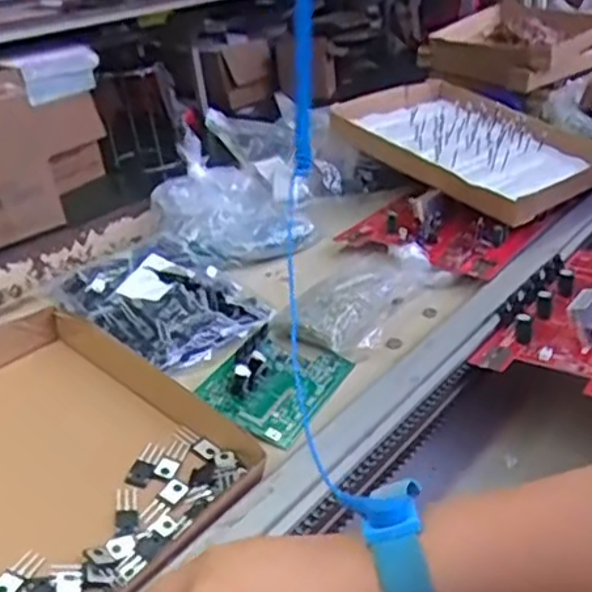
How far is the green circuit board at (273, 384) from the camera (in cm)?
66.8
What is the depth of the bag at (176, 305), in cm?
75.7
